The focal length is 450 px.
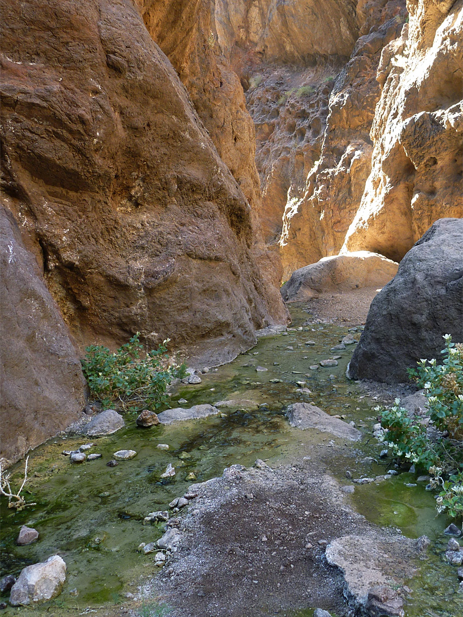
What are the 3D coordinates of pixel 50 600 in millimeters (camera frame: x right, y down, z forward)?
(-661, 1063, 1640)

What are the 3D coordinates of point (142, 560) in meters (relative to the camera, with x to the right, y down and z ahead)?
(-0.37, 1.04, 1.86)

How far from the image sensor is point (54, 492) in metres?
2.49

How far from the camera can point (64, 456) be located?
2.94 meters

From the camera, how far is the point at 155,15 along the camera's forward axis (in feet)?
21.8

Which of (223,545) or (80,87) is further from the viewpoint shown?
(80,87)

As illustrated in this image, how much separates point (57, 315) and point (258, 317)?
4.27 meters

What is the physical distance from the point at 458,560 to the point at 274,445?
141 centimetres

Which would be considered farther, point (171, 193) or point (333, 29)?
point (333, 29)

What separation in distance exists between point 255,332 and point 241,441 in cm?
427

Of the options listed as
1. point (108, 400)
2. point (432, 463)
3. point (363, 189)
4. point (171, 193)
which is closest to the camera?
point (432, 463)

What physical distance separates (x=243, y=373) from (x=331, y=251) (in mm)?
13966

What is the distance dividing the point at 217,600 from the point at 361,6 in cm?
2265

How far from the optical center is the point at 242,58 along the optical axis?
25750 mm

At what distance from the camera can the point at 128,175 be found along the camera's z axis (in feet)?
16.5

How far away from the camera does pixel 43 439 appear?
10.3 ft

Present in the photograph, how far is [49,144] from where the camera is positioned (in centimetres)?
407

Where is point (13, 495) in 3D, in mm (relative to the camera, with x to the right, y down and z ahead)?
(-1130, 967, 2334)

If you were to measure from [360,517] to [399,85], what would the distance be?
44.5 ft

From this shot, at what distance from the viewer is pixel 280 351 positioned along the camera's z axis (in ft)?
20.2

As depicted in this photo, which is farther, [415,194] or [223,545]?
[415,194]

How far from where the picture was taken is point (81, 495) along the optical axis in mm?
2441

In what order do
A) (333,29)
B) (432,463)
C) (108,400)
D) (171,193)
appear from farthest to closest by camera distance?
(333,29), (171,193), (108,400), (432,463)
